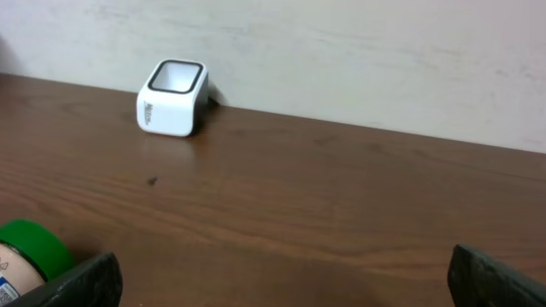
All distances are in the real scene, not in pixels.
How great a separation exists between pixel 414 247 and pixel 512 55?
0.39m

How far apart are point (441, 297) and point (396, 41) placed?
402mm

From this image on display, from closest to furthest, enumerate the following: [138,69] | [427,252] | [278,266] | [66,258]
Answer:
[66,258]
[278,266]
[427,252]
[138,69]

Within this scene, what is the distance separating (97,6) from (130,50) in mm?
90

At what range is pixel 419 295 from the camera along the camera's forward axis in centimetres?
28.9

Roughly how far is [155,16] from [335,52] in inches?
12.76

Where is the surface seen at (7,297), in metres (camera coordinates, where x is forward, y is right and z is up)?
(0.205, -0.167, -0.091)

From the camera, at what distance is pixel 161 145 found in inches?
18.98

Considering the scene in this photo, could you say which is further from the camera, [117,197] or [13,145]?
[13,145]

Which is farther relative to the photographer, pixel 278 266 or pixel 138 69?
pixel 138 69

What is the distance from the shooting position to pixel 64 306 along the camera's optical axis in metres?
0.07

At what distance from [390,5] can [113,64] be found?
0.52 metres

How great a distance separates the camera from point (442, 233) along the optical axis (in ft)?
1.20

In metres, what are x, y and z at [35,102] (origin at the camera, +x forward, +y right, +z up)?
(0.573, -0.414, 0.089)

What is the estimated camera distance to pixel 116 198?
1.213ft

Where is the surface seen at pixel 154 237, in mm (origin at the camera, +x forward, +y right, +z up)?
(324, -118, -83)

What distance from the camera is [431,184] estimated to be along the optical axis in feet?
1.48

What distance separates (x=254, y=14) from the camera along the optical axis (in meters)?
0.55

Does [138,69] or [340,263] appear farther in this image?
[138,69]

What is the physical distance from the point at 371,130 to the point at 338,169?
0.17 m

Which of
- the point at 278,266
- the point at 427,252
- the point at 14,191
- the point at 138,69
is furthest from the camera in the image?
the point at 138,69

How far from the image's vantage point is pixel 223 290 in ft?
0.91

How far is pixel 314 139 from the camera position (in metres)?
0.54
